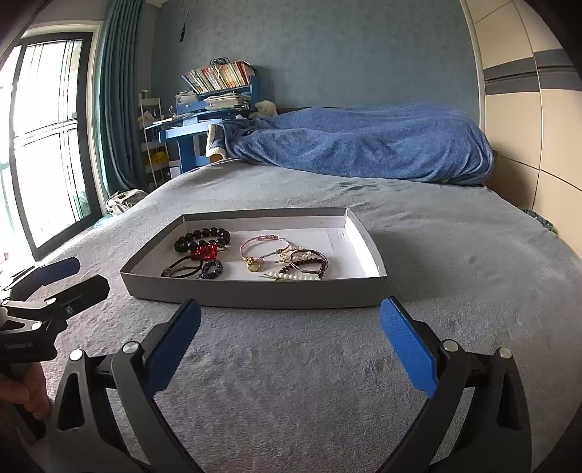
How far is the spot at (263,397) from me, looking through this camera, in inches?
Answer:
5.1 inches
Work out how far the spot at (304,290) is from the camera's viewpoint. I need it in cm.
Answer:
19.7 centimetres
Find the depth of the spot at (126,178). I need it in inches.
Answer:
62.7 inches
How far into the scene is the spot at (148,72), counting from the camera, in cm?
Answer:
152.9 centimetres
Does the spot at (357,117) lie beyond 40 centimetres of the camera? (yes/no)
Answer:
Yes
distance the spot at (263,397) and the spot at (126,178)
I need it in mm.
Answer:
2162 millimetres
